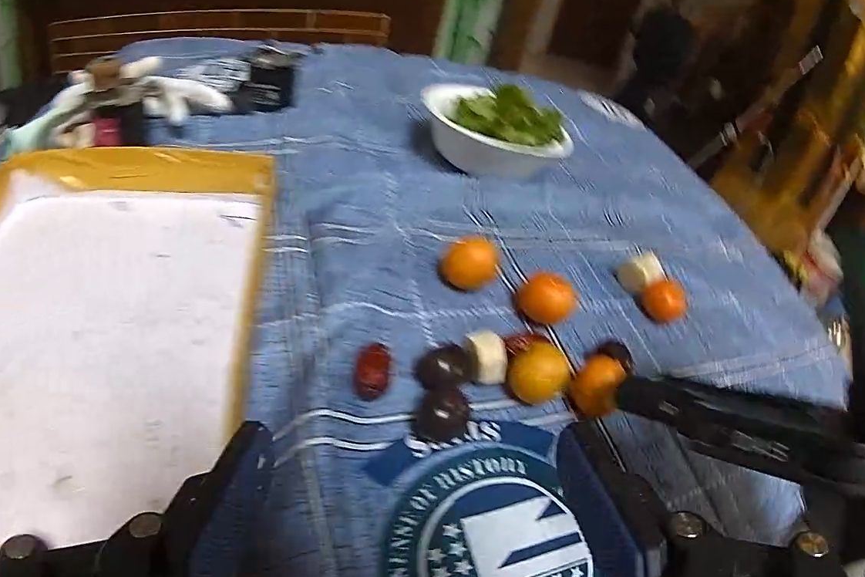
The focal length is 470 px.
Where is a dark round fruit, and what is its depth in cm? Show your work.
Location: (445, 366)
Edge pixels: (416, 376), (471, 358)
Apparent size = sqrt((471 - 416)^2 + (376 - 358)^2) = 58 px
Physical size: about 3.0 cm
Distance from the camera = focal length * physical size / apparent size = 470 * 3.0 / 58 = 24.3 cm
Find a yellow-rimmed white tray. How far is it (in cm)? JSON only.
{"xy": [55, 366], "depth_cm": 19.9}
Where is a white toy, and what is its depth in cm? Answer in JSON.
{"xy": [107, 83], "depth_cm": 30.7}
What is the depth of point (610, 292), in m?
0.345
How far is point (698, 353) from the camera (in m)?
0.315
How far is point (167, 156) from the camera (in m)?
0.297
